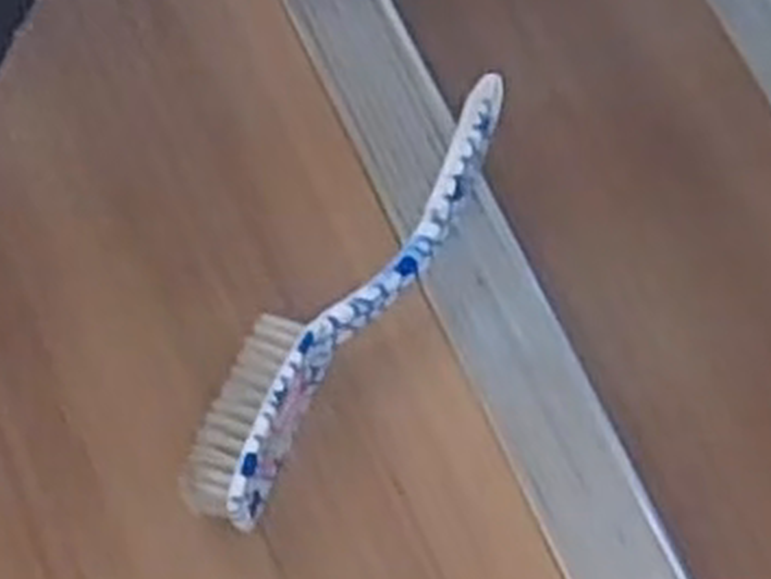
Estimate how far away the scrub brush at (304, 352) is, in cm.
50.5
